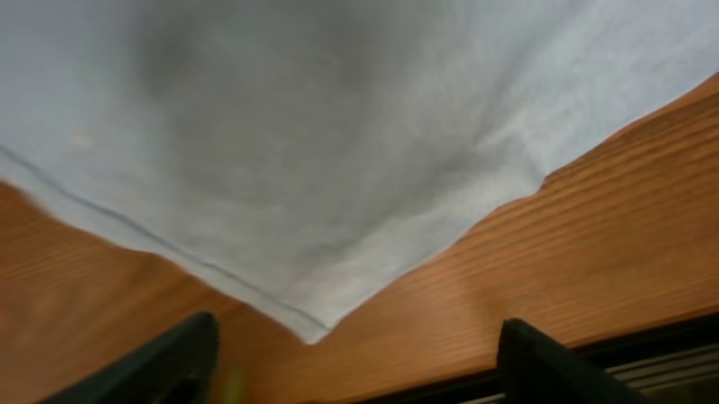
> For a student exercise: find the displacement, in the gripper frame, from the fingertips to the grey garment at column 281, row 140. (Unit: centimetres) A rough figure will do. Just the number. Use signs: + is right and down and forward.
[-3, -3, 6]
